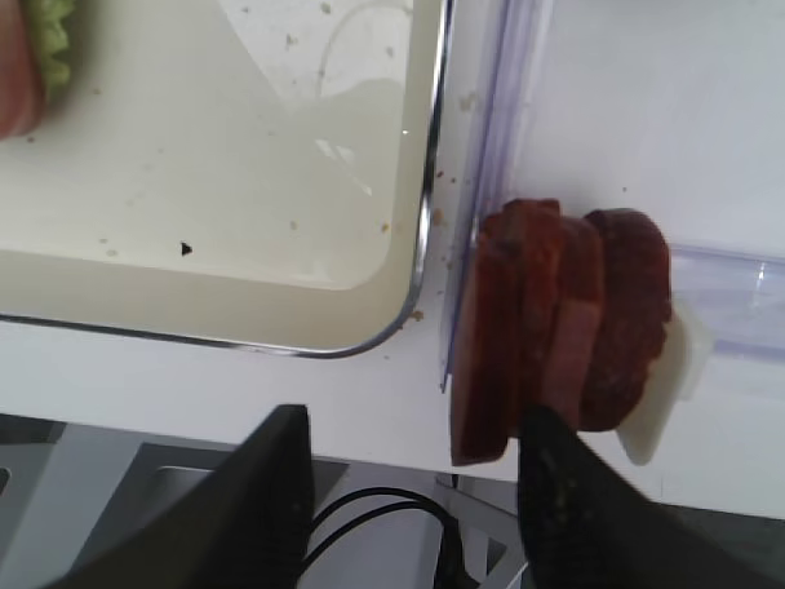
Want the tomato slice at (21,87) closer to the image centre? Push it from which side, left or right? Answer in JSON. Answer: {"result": "left"}
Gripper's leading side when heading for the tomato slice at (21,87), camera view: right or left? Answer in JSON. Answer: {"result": "left"}
